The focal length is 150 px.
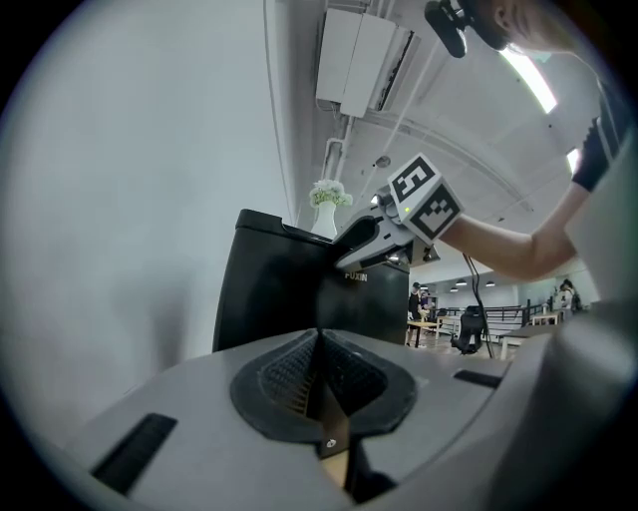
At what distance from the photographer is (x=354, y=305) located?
262 millimetres

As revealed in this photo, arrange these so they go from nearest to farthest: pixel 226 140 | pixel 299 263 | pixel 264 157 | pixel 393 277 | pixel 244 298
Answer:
pixel 244 298
pixel 299 263
pixel 393 277
pixel 226 140
pixel 264 157

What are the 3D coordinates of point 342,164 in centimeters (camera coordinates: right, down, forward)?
(33.0, -125.6, 188.6)

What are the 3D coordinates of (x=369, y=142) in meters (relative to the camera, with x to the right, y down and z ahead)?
(0.904, -2.007, 2.238)

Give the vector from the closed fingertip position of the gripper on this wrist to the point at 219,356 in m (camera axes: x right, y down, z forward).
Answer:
(-0.059, 0.000, -0.049)

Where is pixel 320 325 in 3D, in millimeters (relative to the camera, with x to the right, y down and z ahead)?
(3, 114, 229)

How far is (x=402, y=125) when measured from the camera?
1683 millimetres

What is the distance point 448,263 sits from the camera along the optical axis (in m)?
4.768

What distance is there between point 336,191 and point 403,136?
264.1cm

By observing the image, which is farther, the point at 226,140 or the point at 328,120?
the point at 328,120

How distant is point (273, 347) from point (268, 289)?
0.139m

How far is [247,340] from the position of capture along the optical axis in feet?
0.597

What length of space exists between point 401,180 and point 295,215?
2.687 meters

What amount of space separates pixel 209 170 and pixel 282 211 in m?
1.256

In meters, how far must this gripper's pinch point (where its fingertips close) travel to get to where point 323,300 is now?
0.130

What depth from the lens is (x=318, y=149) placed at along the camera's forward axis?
7.809 ft

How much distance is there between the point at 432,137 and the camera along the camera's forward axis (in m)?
1.688

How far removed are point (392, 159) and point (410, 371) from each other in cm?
340.2

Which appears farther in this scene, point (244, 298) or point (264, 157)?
point (264, 157)

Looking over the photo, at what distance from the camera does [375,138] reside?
6.978ft

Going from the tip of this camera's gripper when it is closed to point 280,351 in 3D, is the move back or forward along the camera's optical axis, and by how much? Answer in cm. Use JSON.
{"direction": "back", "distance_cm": 3.7}

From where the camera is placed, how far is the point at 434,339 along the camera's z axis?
3931mm

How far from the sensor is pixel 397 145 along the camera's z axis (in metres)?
2.152

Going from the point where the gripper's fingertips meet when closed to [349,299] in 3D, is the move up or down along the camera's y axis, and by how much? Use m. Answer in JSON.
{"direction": "down", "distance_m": 0.027}

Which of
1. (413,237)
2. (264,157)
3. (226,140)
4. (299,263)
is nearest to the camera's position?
(413,237)

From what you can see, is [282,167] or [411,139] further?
[411,139]

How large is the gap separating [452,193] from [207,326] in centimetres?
77.3
